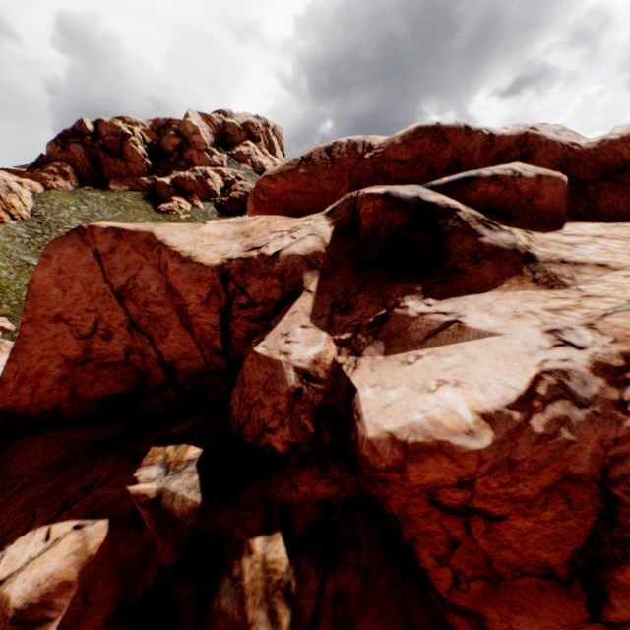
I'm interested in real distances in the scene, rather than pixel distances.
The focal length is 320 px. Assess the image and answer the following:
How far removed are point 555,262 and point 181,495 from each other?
16.0 m

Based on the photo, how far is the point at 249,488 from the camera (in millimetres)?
10695

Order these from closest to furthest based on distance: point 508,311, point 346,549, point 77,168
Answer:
point 346,549 → point 508,311 → point 77,168

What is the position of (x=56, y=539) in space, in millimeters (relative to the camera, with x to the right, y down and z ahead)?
(-9325, 8117, 11367)

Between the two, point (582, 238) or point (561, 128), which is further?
point (561, 128)

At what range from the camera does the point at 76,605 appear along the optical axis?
10414 millimetres

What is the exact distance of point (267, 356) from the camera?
12000 mm

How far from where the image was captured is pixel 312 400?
36.9 ft

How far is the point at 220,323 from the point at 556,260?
15.2 metres

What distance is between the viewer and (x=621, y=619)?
684 centimetres

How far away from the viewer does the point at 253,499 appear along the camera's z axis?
10.4 metres

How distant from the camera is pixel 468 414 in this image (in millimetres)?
7707

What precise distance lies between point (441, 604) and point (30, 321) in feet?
77.9

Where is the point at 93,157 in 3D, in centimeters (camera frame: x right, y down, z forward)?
(-3887, -2766, 5516)

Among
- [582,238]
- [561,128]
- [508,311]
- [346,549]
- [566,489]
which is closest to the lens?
[566,489]

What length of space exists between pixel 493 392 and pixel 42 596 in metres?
15.2

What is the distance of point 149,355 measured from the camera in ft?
60.7

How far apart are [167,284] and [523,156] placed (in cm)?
2160

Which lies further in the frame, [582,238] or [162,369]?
[162,369]

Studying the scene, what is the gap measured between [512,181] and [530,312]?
8689 millimetres

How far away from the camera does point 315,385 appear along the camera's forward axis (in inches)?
451

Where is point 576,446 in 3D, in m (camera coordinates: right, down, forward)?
(5.90, 2.97, 7.11)

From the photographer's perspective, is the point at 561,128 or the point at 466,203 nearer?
the point at 466,203
